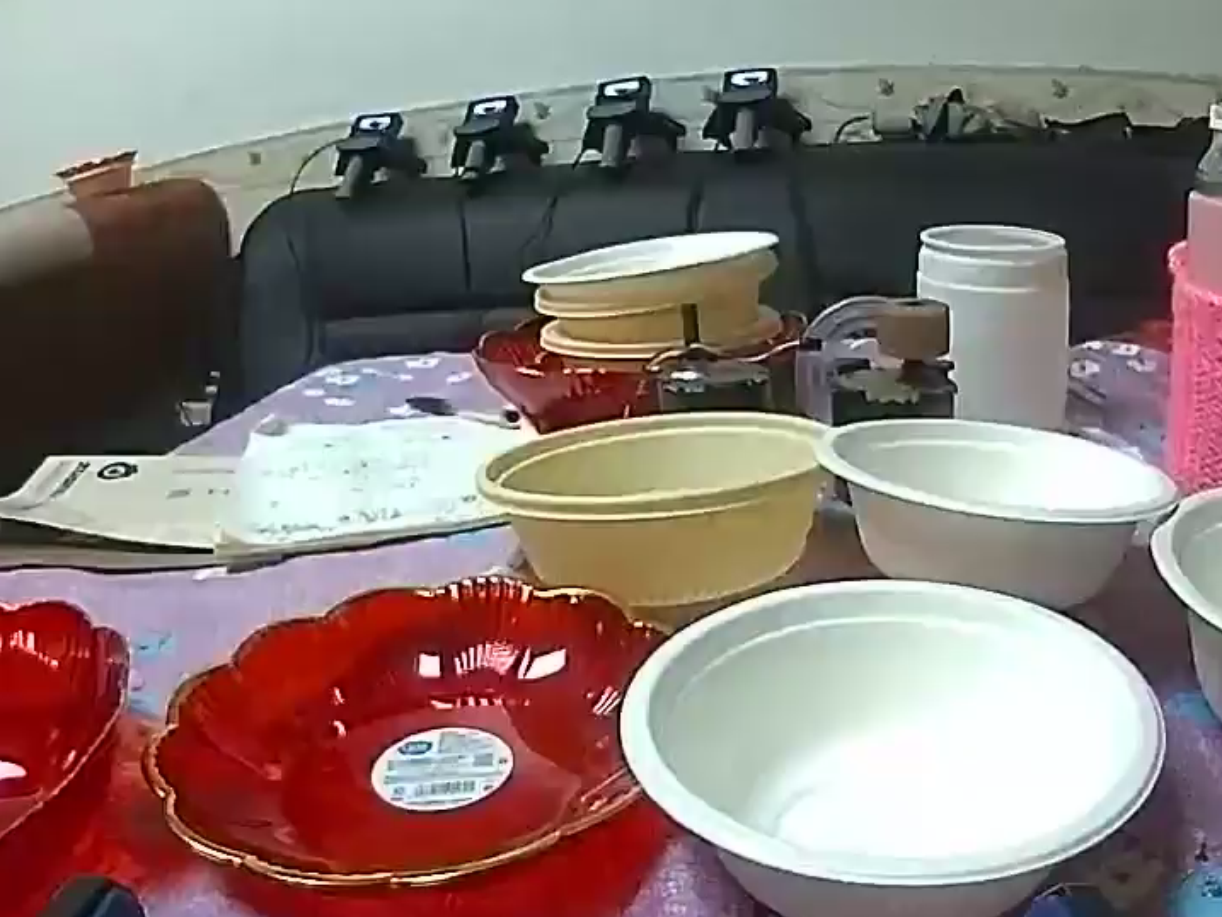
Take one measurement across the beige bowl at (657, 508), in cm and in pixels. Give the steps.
Real size ≈ 10.9 cm
Edges: (509, 525), (813, 515)
Size in the image = sqrt((813 - 509)^2 + (525 - 515)^2) = 304 px
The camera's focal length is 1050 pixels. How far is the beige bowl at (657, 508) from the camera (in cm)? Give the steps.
Depth = focal length * real size / size in the image = 1050 * 10.9 / 304 = 37.6 cm
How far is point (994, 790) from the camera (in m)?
0.270
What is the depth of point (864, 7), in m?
1.488
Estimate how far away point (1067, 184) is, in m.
1.371
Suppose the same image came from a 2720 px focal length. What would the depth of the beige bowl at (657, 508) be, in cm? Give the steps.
Depth = focal length * real size / size in the image = 2720 * 10.9 / 304 = 97.5 cm
